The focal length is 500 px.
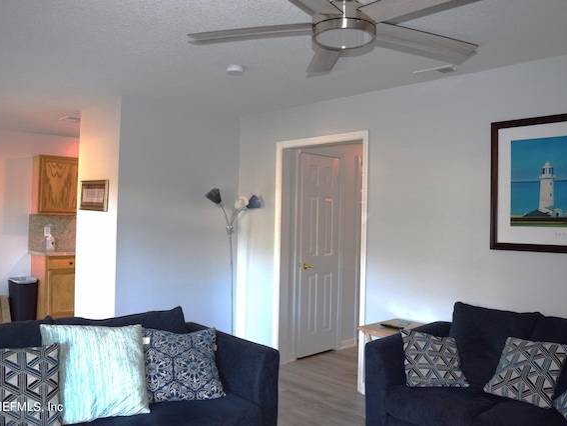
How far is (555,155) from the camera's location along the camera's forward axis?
326cm

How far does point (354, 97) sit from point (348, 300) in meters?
2.47

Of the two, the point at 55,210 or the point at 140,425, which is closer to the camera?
the point at 140,425

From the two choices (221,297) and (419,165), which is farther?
(221,297)

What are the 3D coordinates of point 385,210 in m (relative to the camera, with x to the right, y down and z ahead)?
(0.86, -0.02, 4.19)

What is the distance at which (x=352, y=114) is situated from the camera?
4451mm

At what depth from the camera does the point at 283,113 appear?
5.08 m

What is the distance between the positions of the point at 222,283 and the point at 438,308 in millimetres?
2412

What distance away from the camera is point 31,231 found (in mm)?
6651

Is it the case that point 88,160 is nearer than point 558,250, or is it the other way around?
point 558,250

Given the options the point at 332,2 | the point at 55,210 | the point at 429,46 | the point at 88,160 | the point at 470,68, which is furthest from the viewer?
the point at 55,210

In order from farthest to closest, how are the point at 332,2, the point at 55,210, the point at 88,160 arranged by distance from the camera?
the point at 55,210
the point at 88,160
the point at 332,2

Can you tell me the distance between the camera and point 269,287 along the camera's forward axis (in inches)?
202

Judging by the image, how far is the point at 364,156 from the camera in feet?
14.2

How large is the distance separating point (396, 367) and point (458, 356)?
434 mm

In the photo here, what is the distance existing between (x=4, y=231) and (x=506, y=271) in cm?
603

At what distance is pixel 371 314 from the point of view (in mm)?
4254

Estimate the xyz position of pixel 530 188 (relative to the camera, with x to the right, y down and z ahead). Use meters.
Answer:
(1.66, -0.16, 3.37)

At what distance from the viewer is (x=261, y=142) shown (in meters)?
5.32

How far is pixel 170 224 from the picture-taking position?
492 cm

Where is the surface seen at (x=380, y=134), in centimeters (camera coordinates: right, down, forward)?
(83, -67, 424)

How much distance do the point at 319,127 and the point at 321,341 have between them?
233 cm

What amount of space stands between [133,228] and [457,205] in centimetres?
287
